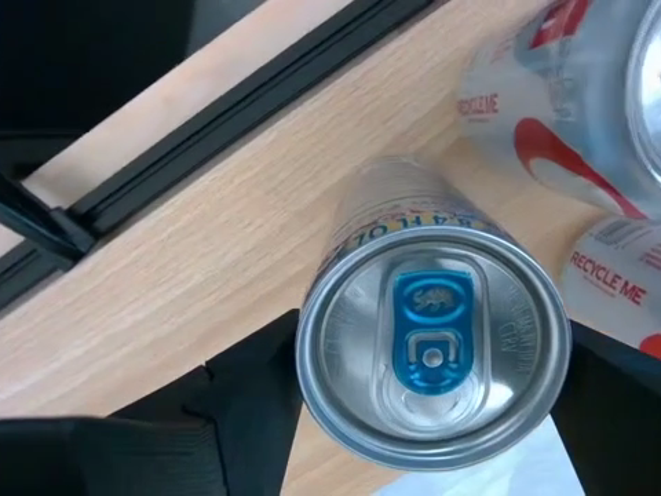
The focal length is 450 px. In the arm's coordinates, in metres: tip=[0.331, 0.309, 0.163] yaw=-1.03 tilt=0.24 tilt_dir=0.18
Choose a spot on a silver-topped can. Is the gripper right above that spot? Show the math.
Silver-topped can: pixel (435, 339)
Spot straight below the gripper: (421, 330)
Error right in the picture ≈ -0.003 m
Error up in the picture ≈ 0.007 m (measured parallel to the ground, though from here the point appears below the landing spot)
Picture right, in the arm's axes = (cos(yaw), sin(yaw)) = (cos(-1.03), sin(-1.03)) = (0.515, -0.857)
Picture up, in the arm's axes = (-sin(yaw), cos(yaw)) = (0.857, 0.515)
Move = error right × picture right + error up × picture up = -0.003 × (0.515, -0.857) + 0.007 × (0.857, 0.515) = (0.004, 0.006) m
New position = tip + move = (0.331, 0.309) + (0.004, 0.006) = (0.335, 0.315) m
Length of the move = √(0.004² + 0.006²) = 0.007 m
Lined up (within 0.02 m)? 0.007 < 0.02, so yes
